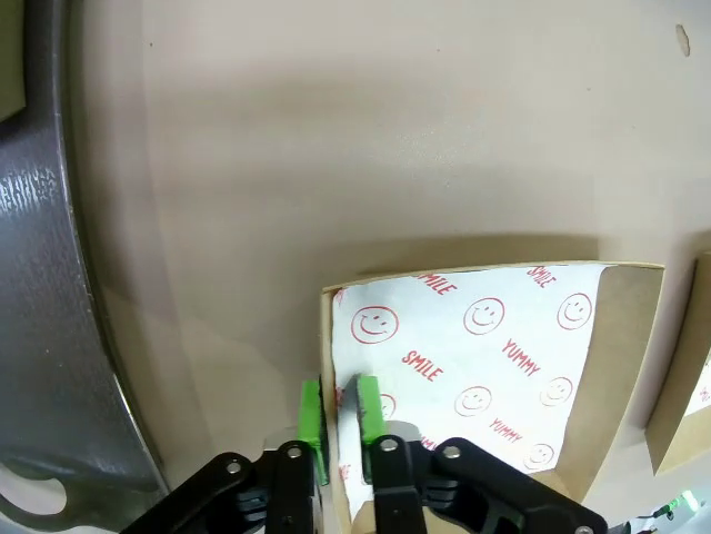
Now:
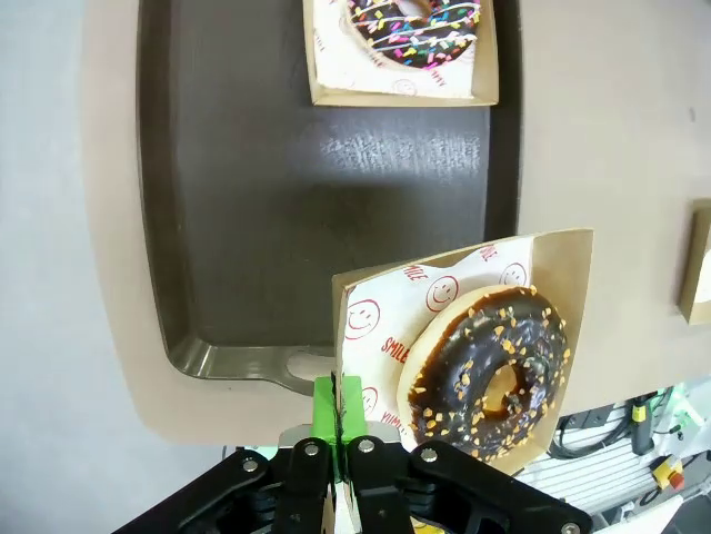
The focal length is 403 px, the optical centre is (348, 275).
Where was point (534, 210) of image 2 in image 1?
[225, 305]
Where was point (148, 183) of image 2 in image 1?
out of view
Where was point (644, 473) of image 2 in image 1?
out of view
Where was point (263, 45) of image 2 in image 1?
out of view
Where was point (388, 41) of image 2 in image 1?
out of view
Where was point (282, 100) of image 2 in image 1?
out of view
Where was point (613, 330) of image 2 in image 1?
hidden
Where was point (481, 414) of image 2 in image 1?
out of view
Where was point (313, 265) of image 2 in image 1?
out of view
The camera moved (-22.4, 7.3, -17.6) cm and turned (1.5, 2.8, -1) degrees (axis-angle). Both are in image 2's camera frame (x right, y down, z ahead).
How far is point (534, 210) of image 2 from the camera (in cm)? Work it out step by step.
In image 1: (225, 305)
Lens distortion: too large to triangulate
Estimated depth ≈ 33.1 cm
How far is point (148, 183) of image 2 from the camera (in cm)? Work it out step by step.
In image 1: out of view, so can't triangulate
Estimated depth ≈ 28.3 cm
